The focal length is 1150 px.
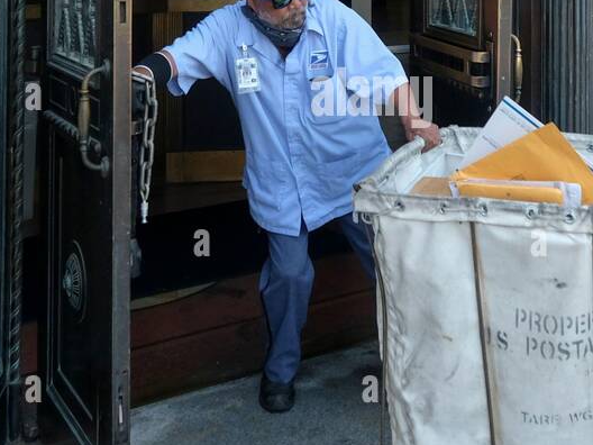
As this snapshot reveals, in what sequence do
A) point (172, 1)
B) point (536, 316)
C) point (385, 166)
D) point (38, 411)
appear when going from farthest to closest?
point (172, 1)
point (38, 411)
point (385, 166)
point (536, 316)

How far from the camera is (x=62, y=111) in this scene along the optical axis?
12.0 feet

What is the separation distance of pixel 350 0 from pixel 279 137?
4.21 meters

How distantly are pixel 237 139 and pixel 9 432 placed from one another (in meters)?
4.36

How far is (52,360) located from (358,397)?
1.21 metres

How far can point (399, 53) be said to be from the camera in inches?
325

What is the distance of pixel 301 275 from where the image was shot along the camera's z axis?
14.1ft

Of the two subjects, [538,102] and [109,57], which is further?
[538,102]

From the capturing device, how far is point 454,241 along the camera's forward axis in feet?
9.01

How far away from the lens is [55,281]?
3.84m

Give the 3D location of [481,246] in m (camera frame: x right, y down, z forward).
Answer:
(0.44, 0.06, 2.72)

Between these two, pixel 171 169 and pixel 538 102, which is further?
pixel 171 169

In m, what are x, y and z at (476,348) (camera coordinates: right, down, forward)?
(0.43, 0.30, 2.76)

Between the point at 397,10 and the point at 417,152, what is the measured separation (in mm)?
5272

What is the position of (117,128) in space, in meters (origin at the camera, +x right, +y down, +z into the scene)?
(-0.48, -0.25, 3.12)

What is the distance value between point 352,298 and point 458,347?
106 inches

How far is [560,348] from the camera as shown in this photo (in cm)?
268

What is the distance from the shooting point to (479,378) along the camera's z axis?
2781mm

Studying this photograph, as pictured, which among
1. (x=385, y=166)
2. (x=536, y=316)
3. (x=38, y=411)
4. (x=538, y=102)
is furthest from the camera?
(x=538, y=102)

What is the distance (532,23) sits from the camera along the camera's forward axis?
4811 mm

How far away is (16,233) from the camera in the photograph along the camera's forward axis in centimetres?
384

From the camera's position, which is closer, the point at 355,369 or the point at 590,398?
the point at 590,398

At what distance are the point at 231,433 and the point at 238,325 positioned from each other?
1131mm
